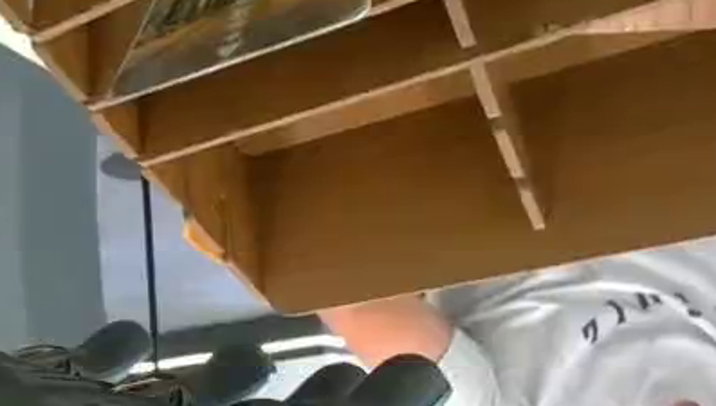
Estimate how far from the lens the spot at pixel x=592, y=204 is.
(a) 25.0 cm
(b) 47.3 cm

a

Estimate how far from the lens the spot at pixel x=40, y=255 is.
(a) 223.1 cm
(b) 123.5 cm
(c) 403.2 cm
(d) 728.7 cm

b

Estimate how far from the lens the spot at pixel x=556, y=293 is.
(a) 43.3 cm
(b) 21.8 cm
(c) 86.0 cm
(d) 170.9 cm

c

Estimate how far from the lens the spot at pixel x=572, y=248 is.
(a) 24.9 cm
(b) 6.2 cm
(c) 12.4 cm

a

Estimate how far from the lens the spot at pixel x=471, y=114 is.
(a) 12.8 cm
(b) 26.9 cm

b

